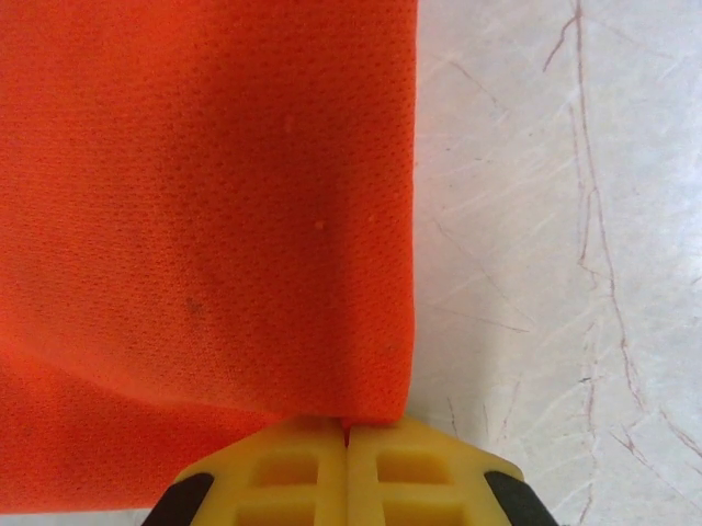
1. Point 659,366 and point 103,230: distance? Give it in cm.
10.0 centimetres
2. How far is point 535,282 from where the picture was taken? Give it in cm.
7.5 centimetres
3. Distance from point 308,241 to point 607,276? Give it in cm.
5.0 centimetres
